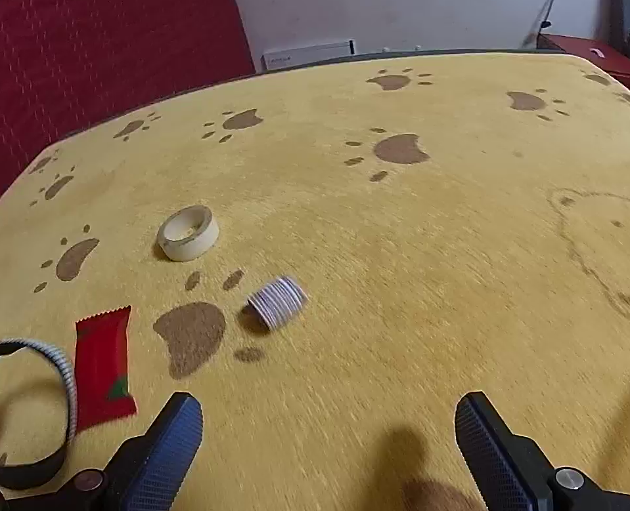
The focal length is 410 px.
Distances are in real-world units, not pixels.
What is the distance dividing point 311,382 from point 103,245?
0.195 m

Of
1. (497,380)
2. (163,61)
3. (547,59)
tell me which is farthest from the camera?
(163,61)

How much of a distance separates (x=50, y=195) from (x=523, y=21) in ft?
5.456

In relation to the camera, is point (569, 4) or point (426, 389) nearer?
point (426, 389)

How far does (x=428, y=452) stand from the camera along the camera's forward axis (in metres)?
0.126

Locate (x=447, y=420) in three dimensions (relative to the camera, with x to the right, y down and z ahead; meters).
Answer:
(0.048, 0.059, 0.133)

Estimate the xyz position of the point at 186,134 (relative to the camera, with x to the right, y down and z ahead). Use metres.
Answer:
(-0.126, -0.121, 0.373)

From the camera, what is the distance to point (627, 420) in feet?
0.364

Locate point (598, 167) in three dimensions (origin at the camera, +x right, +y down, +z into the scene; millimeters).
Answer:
(190, -64, 222)

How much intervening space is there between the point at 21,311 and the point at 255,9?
169.4 centimetres

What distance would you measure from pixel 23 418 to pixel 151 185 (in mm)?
206

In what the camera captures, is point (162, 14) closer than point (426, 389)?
No

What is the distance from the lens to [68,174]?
0.397m

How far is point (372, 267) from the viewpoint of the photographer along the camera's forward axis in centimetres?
19.6

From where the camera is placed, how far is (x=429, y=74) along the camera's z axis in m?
0.370

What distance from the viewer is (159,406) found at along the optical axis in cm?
16.2

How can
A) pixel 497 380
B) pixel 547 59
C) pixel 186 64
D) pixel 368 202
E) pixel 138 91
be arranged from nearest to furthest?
pixel 497 380, pixel 368 202, pixel 547 59, pixel 138 91, pixel 186 64

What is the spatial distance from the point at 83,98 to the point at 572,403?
101.2 cm

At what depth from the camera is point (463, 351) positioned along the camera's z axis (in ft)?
0.501

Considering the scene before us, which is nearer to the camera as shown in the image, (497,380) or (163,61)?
(497,380)

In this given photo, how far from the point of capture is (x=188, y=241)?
0.224m

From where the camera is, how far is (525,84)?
328 millimetres

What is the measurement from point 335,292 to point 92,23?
101.6 cm
